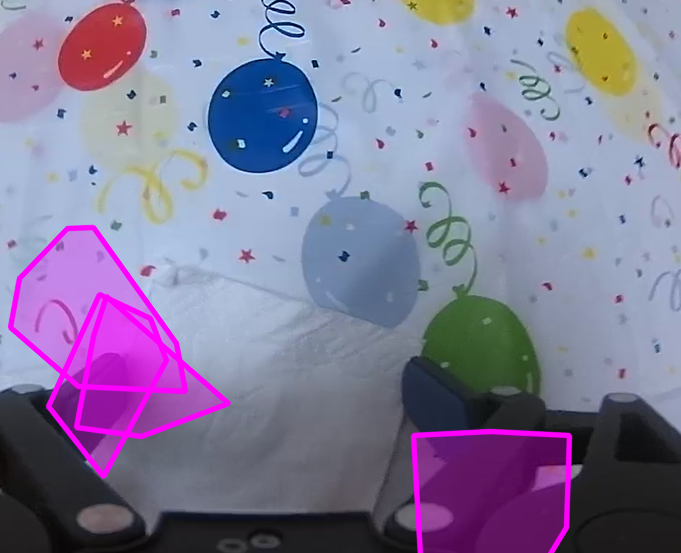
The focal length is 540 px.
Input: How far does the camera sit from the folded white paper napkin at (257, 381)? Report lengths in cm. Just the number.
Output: 15.5
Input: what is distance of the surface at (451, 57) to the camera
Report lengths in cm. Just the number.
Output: 19.2
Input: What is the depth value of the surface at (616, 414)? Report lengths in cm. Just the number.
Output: 9.3
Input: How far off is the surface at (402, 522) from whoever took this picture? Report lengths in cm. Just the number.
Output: 6.4
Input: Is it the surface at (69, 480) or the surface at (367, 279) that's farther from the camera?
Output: surface at (367, 279)
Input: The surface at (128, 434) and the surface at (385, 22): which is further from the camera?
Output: surface at (385, 22)
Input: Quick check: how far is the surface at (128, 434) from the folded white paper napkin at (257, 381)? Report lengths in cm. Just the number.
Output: 4.2
